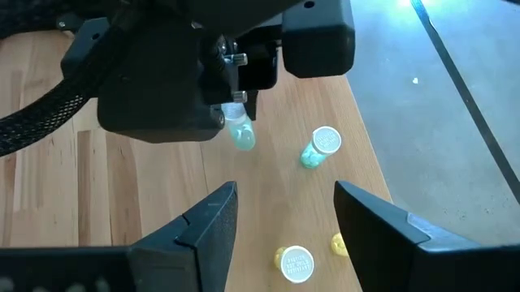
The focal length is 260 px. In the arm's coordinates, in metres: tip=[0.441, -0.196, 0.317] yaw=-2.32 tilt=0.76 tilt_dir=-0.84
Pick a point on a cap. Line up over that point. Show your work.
Cap: at (296, 262)
Where the gripper would land: (260, 228)
Error right in the picture ≈ 0.024 m
Error up in the picture ≈ -0.030 m
Picture right, in the arm's axes = (cos(yaw), sin(yaw)) = (cos(-2.32), sin(-2.32)) = (-0.681, -0.732)
Picture up, in the arm's axes = (-sin(yaw), cos(yaw)) = (0.732, -0.681)
Move = error right * picture right + error up * picture up = 0.024 * (-0.681, -0.732) + (-0.030) * (0.732, -0.681) = (-0.038, 0.003) m
New position = tip + move = (0.441, -0.196) + (-0.038, 0.003) = (0.403, -0.193) m
Distance to move = sqrt((-0.038)^2 + 0.003^2) = 0.038 m
Lined up before moving (within 0.02 m)? 0.038 >= 0.02, so no
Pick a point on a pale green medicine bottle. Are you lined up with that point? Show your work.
Pale green medicine bottle: at (323, 145)
Where the gripper would land: (260, 228)
Error right in the picture ≈ 0.052 m
Error up in the picture ≈ 0.067 m
Picture right, in the arm's axes = (cos(yaw), sin(yaw)) = (cos(-2.32), sin(-2.32)) = (-0.681, -0.732)
Picture up, in the arm's axes = (-sin(yaw), cos(yaw)) = (0.732, -0.681)
Move = error right * picture right + error up * picture up = 0.052 * (-0.681, -0.732) + 0.067 * (0.732, -0.681) = (0.014, -0.084) m
New position = tip + move = (0.441, -0.196) + (0.014, -0.084) = (0.455, -0.280) m
Distance to move = sqrt(0.014^2 + (-0.084)^2) = 0.085 m
Lined up (within 0.02 m)? 0.085 >= 0.02, so no
